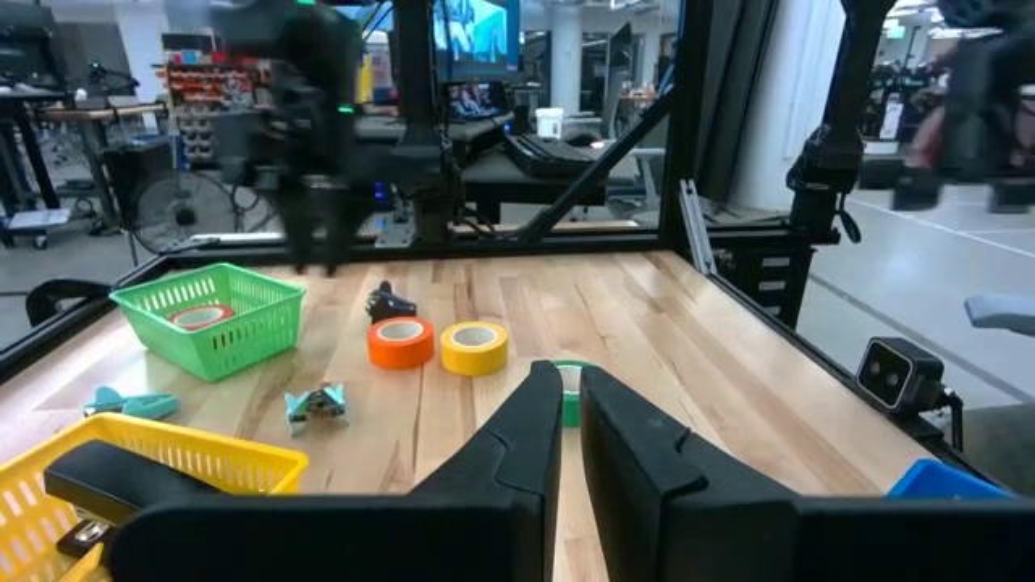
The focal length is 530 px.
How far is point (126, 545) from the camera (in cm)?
3.6
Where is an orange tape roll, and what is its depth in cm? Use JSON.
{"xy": [400, 337], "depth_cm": 50.2}
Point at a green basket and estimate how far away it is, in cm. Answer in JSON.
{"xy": [214, 350], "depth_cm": 44.1}
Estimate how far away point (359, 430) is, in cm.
39.4
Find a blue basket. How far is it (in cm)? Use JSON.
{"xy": [932, 482], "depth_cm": 25.7}
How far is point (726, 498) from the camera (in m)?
0.057
